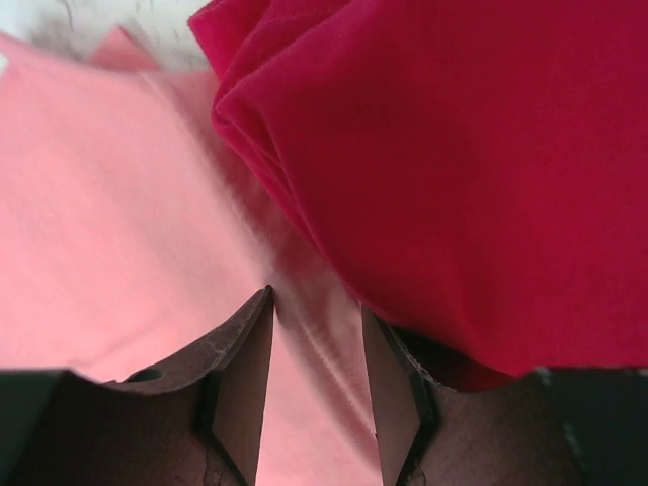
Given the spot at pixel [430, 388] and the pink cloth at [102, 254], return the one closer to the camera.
the spot at pixel [430, 388]
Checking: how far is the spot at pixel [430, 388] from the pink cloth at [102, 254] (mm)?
168 mm
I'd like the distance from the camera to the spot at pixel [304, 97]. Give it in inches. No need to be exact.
4 in
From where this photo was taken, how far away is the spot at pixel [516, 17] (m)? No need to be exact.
0.10 m
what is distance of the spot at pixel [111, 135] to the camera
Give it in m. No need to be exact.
0.17 m
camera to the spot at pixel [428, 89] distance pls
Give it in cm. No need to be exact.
10 cm
